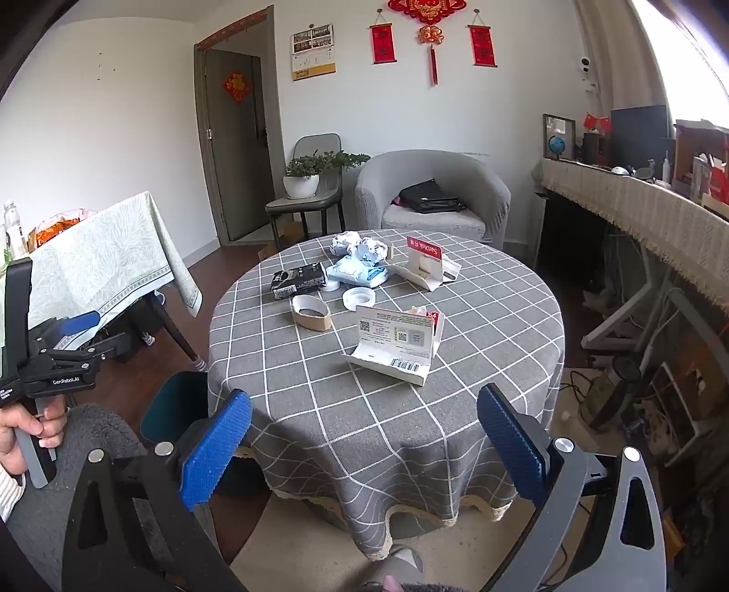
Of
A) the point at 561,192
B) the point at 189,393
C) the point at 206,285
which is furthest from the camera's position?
the point at 206,285

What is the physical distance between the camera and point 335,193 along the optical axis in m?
1.581

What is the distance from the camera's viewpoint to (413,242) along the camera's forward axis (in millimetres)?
392

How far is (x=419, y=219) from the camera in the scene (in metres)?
1.226

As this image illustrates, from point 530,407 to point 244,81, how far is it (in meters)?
3.295

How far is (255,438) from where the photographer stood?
24.3cm

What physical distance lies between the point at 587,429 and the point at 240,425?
955 mm

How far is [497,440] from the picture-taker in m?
0.086

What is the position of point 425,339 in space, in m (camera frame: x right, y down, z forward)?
(0.054, 0.028, 0.239)

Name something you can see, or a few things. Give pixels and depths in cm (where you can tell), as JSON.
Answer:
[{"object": "red-topped white card box", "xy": [424, 264], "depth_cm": 39.0}, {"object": "white tape ring", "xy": [359, 298]}, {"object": "pale blue plastic pack", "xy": [360, 273], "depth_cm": 36.5}, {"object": "squashed brown cardboard tape core", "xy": [311, 314]}, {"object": "crumpled black-and-white wrapper", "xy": [299, 280], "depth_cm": 35.5}]

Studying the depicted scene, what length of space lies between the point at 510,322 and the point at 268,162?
124.75 inches

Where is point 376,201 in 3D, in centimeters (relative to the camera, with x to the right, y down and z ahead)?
(5.8, -46.7, 117.2)

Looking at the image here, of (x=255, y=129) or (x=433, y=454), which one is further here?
(x=255, y=129)

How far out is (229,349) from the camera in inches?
11.34

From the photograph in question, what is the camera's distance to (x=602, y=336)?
830 millimetres

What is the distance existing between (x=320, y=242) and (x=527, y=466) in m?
0.536

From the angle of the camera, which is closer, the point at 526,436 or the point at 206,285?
the point at 526,436

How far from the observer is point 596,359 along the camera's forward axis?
806 millimetres
